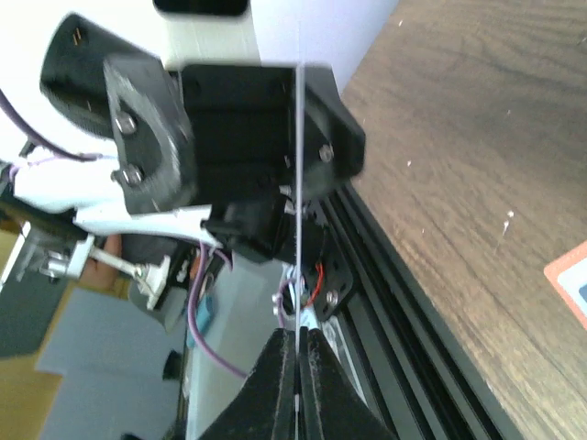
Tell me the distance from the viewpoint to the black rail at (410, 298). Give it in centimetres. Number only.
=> 31.5
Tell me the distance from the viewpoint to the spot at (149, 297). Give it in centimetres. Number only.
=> 135.1
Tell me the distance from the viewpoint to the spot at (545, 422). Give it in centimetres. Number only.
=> 19.6
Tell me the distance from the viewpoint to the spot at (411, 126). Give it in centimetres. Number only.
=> 40.1
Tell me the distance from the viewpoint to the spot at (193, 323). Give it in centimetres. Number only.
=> 34.4
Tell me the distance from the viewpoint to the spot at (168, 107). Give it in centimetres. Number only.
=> 11.5
